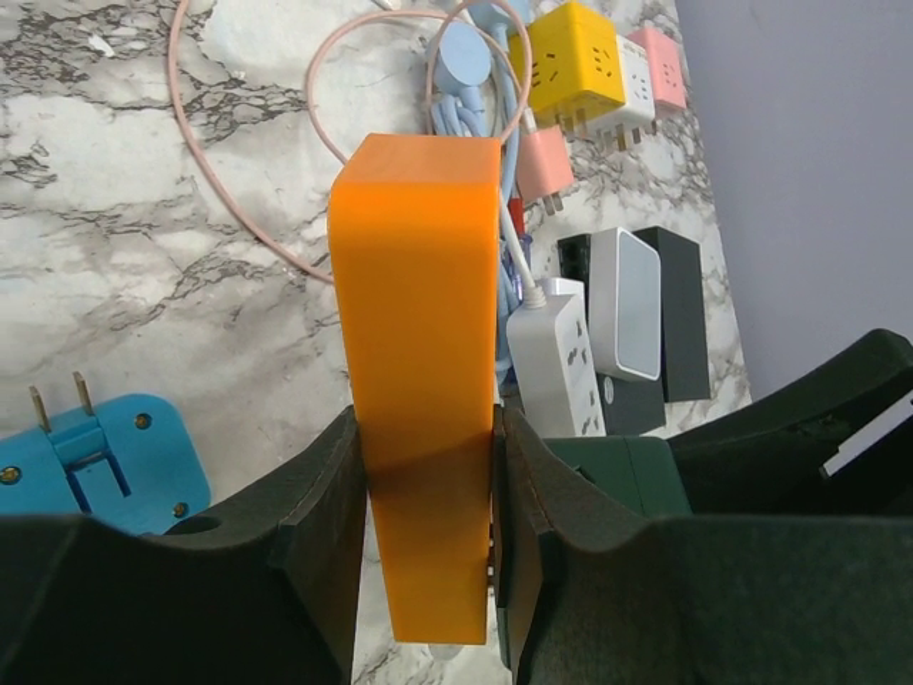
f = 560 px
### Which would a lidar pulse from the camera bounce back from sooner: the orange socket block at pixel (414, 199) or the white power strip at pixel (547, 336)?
the orange socket block

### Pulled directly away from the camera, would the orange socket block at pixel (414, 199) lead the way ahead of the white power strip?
no

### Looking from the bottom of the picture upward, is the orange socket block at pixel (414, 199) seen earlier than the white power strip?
no

